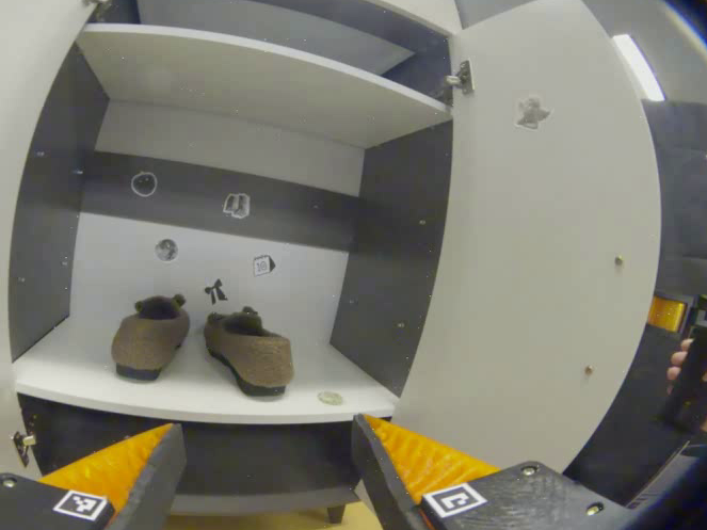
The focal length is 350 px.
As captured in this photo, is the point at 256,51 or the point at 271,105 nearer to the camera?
the point at 256,51

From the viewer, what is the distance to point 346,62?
1.725 ft

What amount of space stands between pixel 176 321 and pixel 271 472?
376 millimetres

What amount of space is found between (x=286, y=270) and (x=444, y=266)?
307 mm

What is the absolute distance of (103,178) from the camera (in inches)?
16.71

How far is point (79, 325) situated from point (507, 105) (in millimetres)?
700

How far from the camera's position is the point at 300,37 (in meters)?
0.447

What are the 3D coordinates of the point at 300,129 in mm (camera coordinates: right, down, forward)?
(-83, -274, 559)

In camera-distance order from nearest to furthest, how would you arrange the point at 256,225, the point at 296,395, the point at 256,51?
the point at 256,51, the point at 296,395, the point at 256,225

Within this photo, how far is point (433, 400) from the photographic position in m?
0.392

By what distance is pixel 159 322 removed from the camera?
360mm

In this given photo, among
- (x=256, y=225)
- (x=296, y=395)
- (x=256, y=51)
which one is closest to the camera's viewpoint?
(x=256, y=51)

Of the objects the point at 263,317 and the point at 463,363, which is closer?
the point at 463,363

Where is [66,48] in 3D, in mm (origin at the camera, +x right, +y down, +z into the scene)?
(-267, -259, 182)

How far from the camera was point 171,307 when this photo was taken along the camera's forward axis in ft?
1.431

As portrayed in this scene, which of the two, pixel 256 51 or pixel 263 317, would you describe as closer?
pixel 256 51

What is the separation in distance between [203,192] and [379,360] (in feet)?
1.403

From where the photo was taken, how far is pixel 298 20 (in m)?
0.395

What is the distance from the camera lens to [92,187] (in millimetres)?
415

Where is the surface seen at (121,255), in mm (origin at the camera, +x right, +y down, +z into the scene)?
(-372, -16, 458)

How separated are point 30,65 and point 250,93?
1.028ft

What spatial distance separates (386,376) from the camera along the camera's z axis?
49.8cm

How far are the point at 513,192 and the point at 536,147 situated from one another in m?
0.062
